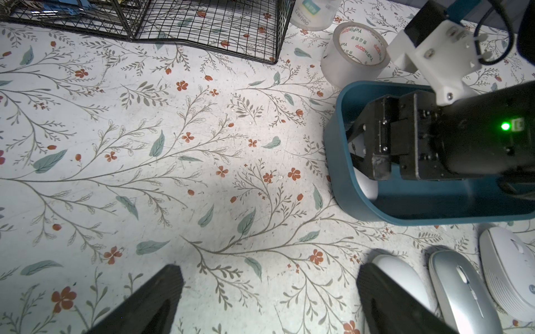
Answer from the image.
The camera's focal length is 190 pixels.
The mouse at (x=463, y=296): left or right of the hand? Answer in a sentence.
With respect to the fingers, the mouse at (x=463, y=296) is located on the right.

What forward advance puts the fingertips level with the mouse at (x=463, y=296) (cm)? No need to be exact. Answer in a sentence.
The forward offset of the mouse at (x=463, y=296) from the gripper's fingertips along the tool axis is 6cm.

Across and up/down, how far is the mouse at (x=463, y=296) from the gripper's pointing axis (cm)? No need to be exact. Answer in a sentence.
The alignment correction needed for the mouse at (x=463, y=296) in the end effector's frame is 21cm right and 12cm down.

